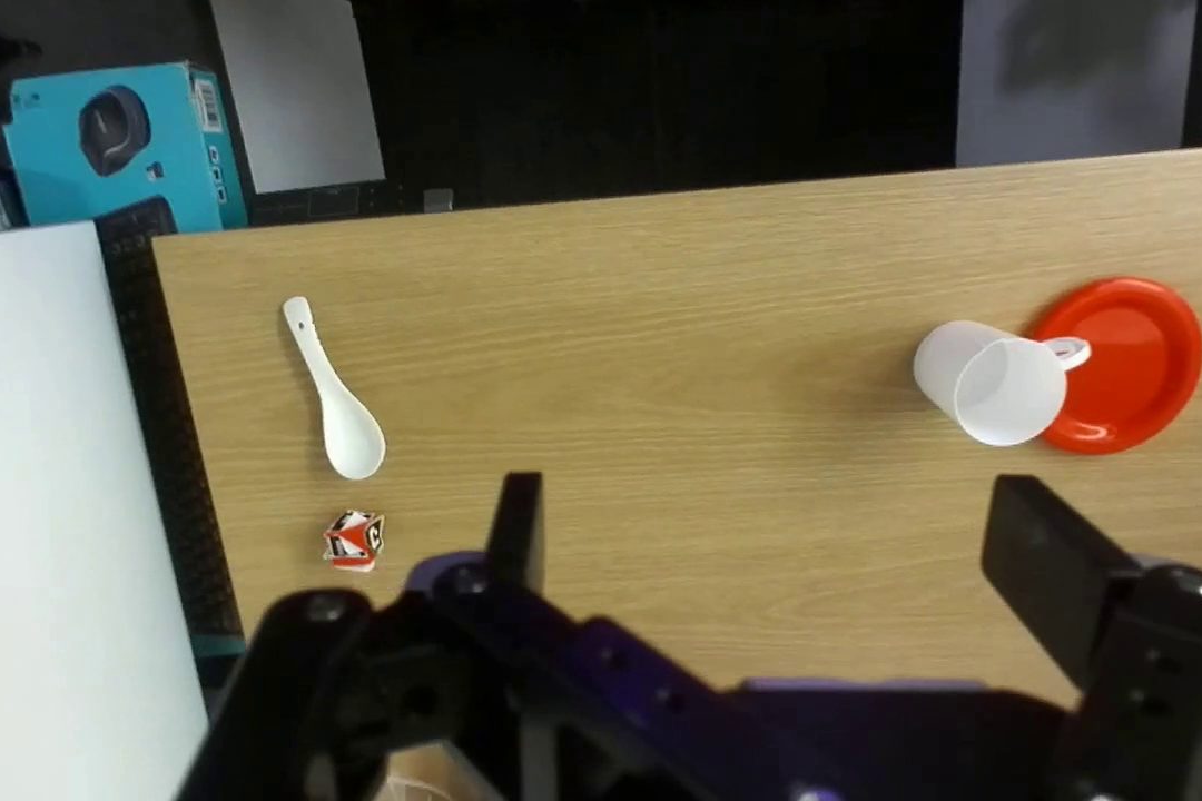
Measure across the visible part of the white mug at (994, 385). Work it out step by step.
Real span ≈ 10.3 cm
Opposite edges: (913, 371), (1064, 398)
Span in pixels = √((1064 - 913)² + (398 - 371)²) = 153 px
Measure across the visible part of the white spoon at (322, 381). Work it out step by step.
Real span ≈ 14.4 cm
Opposite edges: (283, 302), (370, 476)
Span in pixels = √((370 - 283)² + (476 - 302)²) = 195 px
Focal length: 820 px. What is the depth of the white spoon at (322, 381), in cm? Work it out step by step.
Depth = focal length × real span / span in pixels = 820 × 14.4 / 195 = 60.6 cm
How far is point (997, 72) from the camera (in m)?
1.09
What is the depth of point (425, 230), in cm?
58.7
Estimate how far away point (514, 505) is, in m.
0.14
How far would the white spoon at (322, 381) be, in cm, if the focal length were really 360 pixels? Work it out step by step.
Depth = focal length × real span / span in pixels = 360 × 14.4 / 195 = 26.6 cm
